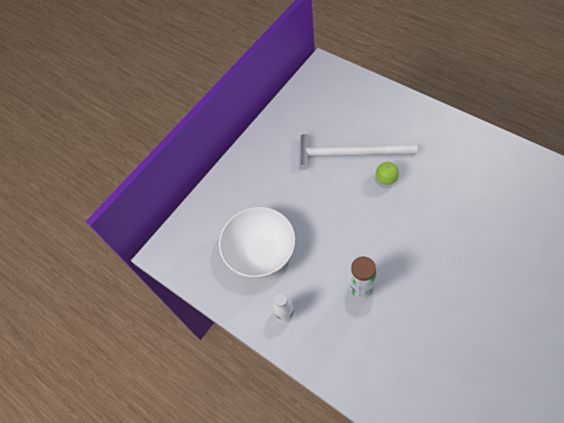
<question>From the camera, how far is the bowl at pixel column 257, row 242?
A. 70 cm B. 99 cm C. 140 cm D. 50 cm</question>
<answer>C. 140 cm</answer>
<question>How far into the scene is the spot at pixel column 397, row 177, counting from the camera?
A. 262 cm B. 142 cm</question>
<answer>B. 142 cm</answer>
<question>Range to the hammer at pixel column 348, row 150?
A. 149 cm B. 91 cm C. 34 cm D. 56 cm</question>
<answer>A. 149 cm</answer>
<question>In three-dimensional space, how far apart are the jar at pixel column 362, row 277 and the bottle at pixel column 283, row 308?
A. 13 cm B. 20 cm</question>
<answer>B. 20 cm</answer>
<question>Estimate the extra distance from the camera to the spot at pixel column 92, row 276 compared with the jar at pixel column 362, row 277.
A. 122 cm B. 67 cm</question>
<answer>A. 122 cm</answer>
